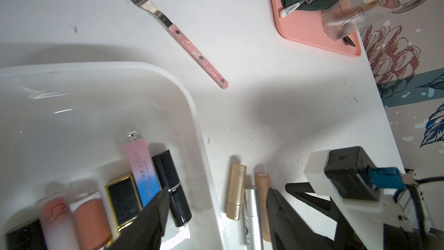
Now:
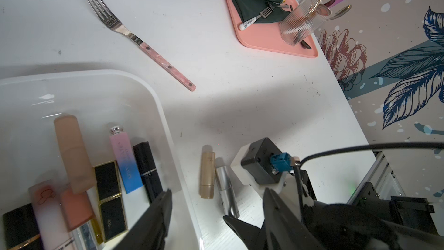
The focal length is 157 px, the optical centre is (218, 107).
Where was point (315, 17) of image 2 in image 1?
[373, 9]
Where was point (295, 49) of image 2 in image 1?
[337, 45]
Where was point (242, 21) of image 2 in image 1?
[284, 6]
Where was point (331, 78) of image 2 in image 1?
[371, 83]
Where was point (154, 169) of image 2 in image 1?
[179, 184]
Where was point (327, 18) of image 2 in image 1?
[389, 11]
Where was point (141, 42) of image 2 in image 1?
[170, 24]
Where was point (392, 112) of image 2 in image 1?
[437, 130]
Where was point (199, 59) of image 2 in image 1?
[233, 50]
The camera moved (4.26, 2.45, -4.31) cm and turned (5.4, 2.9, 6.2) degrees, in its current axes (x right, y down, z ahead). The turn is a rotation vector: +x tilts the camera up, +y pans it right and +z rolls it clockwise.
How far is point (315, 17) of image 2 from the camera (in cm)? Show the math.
Same point in image 1: (373, 9)
Lens distortion: small, but non-square pixels can throw off triangulation
Depth by eye ≈ 44.0 cm
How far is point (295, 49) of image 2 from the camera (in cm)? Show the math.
Same point in image 1: (337, 45)
Lens distortion: small
Corrected for the turn = (337, 45) rotated by (-5.4, -2.9, -6.2) degrees = (315, 52)
Shift in x = 315 − 295 = 20 px
Pixels from centre = 315 − 218 = 97 px
Depth = (focal length × move right − pixels from centre × move ahead) ÷ shift = (157 × 4.26 − 97 × (-4.31)) ÷ 20 = (668.82 − (-418.07)) ÷ 20 = 1086.89 ÷ 20 = 54.3 cm
